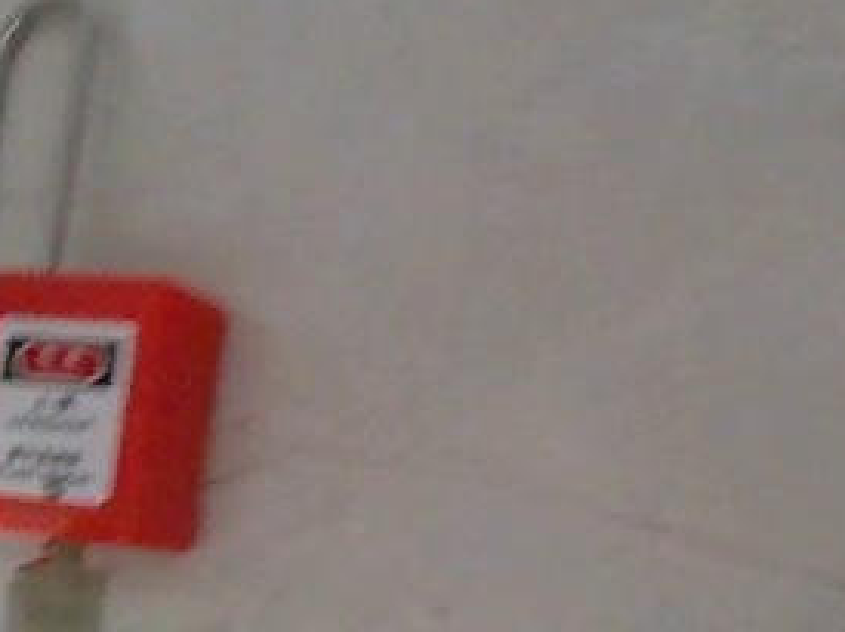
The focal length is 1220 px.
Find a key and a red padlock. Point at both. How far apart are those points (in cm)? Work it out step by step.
Key: at (50, 621), depth ≈ 21.8 cm
Red padlock: at (81, 414), depth ≈ 20.0 cm
Gap in the image plane ≈ 3.9 cm
Depth gap = 21.8 - 20.0 = 1.8 cm
Distance = √(gap in the image plane² + depth gap²) = √(3.9² + 1.8²) = 4.3 cm
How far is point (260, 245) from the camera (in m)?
0.218
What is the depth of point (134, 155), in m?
0.228
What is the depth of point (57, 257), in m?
0.230
